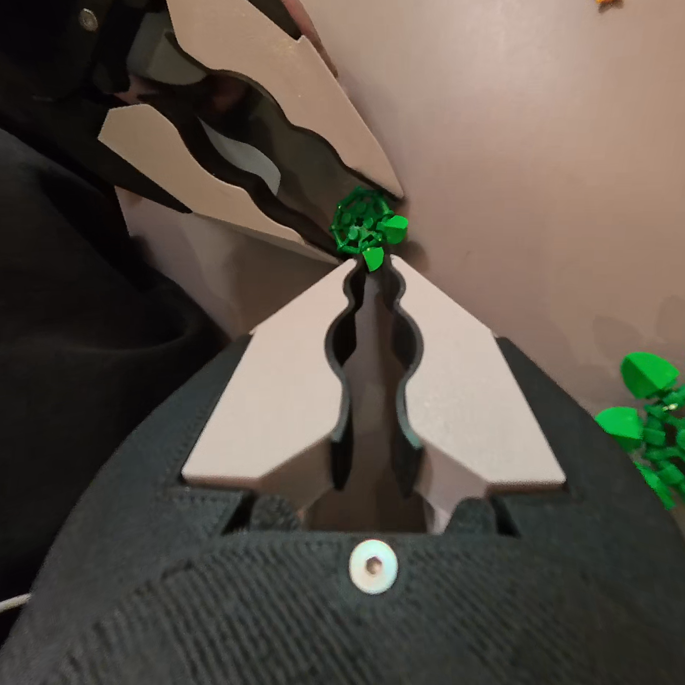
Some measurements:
The depth at the point at [155, 21] is 13 cm.
The distance between the camera and the point at [537, 358] comes out to 12 cm.
The depth at the point at [633, 239] is 11 cm.
For the point at [608, 393] versus the point at [444, 497], the deeper object is the point at [608, 393].
The camera sees the point at [314, 374] at a depth of 9 cm.
In this image, the depth of the point at [318, 425] is roughly 8 cm.
Between the point at [608, 393] and the point at [537, 358], the distance is 2 cm.
